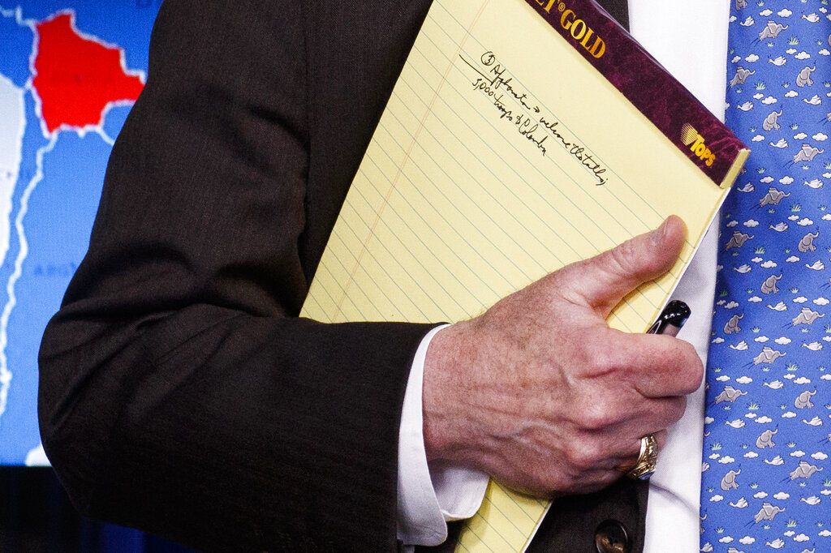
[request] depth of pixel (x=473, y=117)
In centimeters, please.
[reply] It's 57.7 centimeters away.
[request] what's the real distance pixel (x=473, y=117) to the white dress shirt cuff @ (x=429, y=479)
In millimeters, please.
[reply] That's roughly 184 millimeters.
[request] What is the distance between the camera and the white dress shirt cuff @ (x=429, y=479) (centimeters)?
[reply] Close to 56.2 centimeters.
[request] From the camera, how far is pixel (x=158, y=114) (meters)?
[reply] 0.644 meters.
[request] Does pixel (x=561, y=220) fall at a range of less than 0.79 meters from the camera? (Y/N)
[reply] Y
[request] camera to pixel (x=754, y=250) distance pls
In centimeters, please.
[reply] That's 63.5 centimeters.
